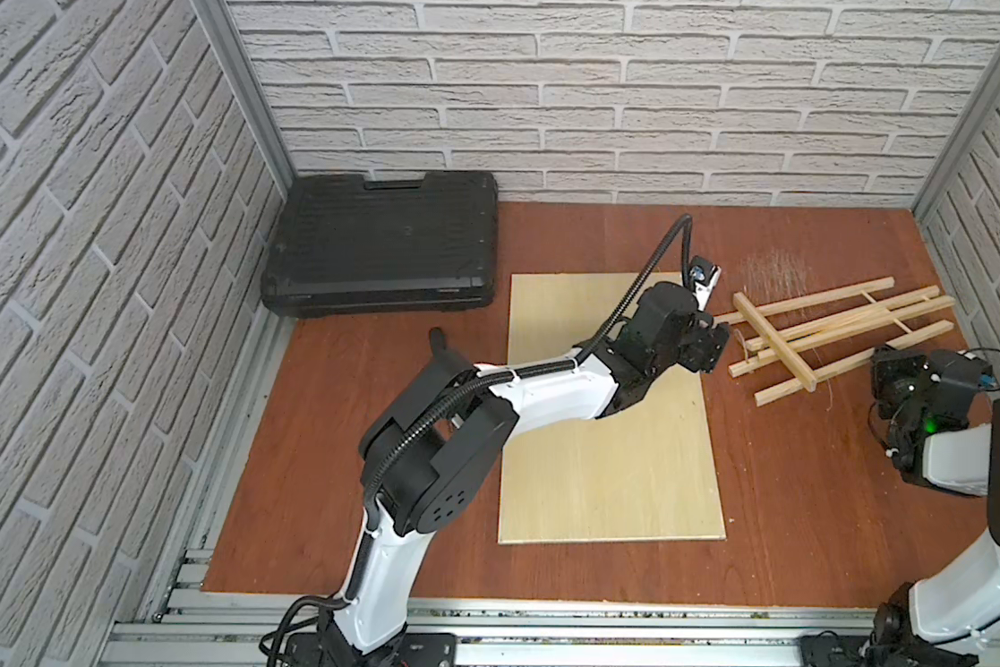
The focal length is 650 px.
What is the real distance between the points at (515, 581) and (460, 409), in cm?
36.9
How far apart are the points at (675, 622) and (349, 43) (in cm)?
95.2
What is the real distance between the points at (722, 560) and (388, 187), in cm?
81.6
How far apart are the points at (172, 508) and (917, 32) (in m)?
1.283
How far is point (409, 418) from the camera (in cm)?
54.5
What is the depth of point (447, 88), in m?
1.076
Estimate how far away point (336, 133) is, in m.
1.142
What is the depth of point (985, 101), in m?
1.047
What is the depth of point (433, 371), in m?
0.552
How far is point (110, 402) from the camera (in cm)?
76.3
